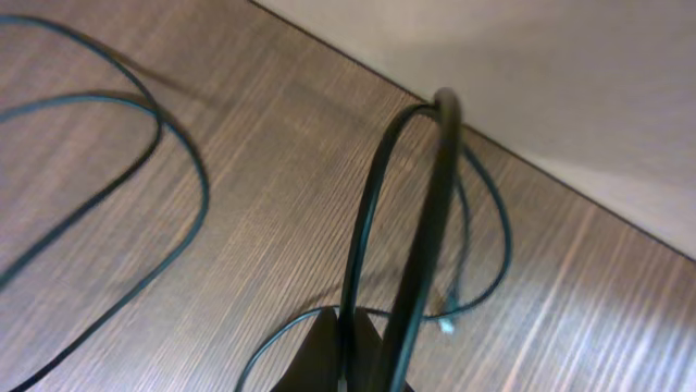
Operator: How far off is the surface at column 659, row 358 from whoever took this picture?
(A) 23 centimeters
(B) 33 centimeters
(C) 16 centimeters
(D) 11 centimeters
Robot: (A)
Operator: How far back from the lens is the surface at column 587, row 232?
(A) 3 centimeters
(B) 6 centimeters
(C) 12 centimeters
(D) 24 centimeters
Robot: (D)
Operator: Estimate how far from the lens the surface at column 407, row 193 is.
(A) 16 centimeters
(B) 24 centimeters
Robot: (B)
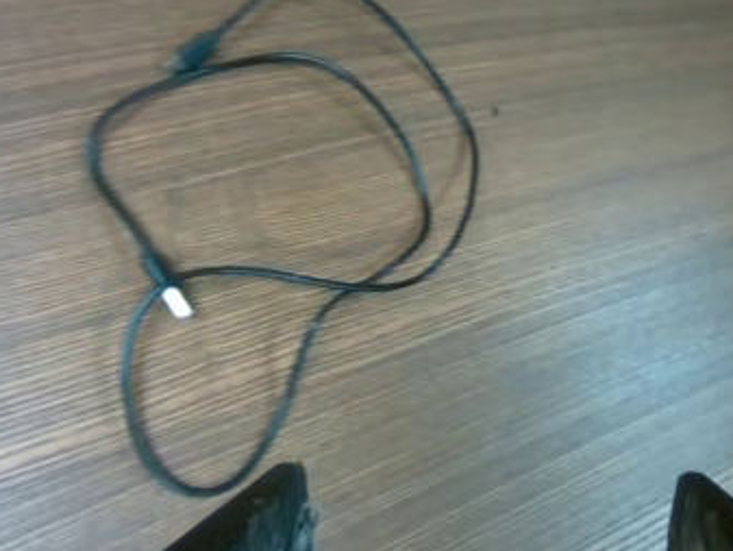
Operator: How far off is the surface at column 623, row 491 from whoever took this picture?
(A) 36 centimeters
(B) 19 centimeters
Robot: (A)
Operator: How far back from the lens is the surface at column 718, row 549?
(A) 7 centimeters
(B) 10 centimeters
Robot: (A)
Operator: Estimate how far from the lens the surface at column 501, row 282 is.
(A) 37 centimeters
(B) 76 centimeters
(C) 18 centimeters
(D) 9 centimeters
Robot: (A)
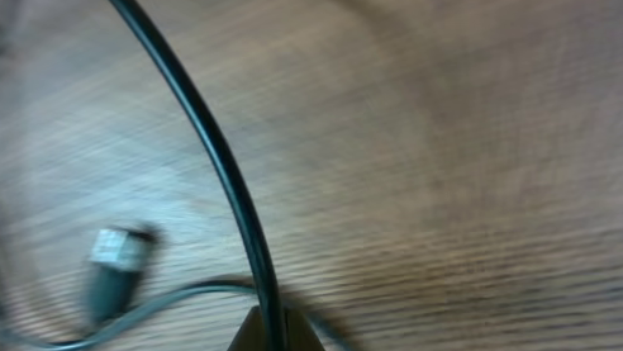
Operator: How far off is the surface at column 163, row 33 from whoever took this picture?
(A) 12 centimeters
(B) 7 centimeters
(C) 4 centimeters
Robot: (A)
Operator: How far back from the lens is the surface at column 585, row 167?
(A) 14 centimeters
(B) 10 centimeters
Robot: (B)
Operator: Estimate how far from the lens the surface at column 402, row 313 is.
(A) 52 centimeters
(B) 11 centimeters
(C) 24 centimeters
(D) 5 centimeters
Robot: (B)
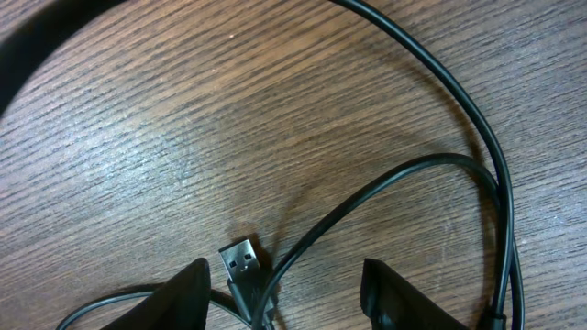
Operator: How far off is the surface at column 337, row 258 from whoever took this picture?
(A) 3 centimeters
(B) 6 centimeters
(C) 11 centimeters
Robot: (C)
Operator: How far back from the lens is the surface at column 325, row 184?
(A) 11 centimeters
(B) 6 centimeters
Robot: (A)
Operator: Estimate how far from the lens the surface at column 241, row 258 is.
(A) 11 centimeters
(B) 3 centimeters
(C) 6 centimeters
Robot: (A)
